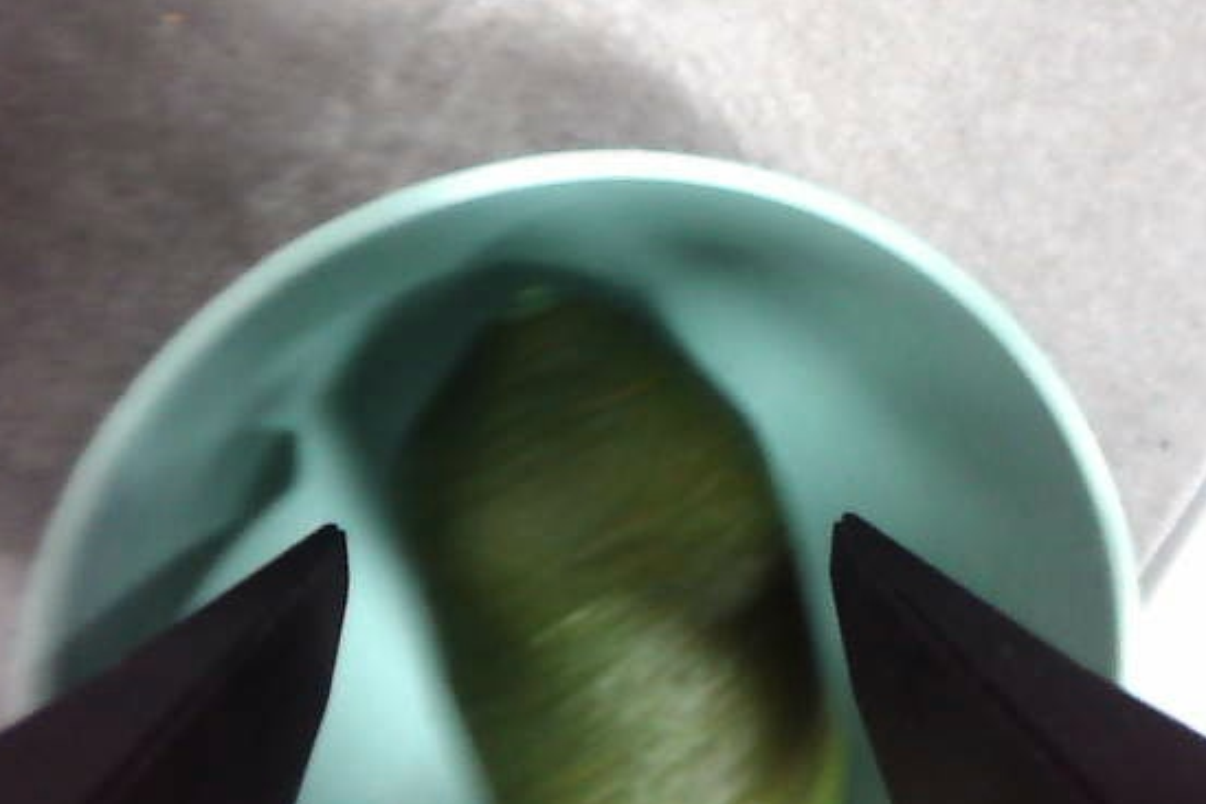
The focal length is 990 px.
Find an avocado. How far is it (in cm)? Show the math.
Location: (613, 581)
Edge pixels: (443, 644), (787, 531)
Size in pixels = sqrt((787 - 443)^2 + (644 - 531)^2) = 362 px
True size ≈ 4.3 cm
Distance = focal length * true size / size in pixels = 990 * 4.3 / 362 = 11.8 cm
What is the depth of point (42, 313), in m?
0.15
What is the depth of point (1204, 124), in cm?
17.3
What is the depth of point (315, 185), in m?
0.15
